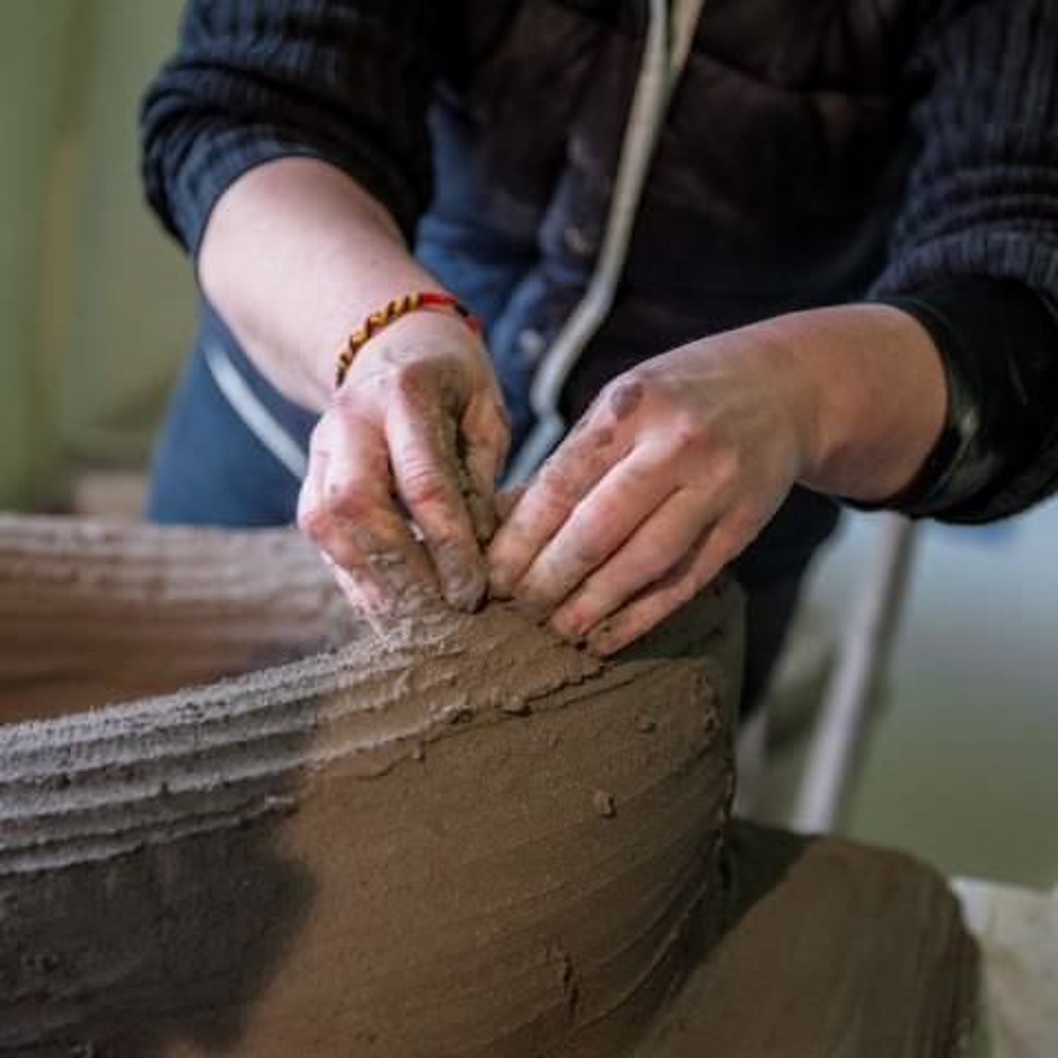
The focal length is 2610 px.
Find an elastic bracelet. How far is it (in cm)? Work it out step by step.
Pixel: (391, 318)
Edge pixels: (338, 355), (455, 298)
Span in the image = sqrt((455 - 338)^2 + (355 - 298)^2) = 130 px
Physical span ≈ 5.8 cm
Depth = focal length * physical span / span in the image = 2610 * 5.8 / 130 = 116.4 cm
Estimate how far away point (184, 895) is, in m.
0.978
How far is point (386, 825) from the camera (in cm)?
100.7
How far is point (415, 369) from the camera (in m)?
1.110
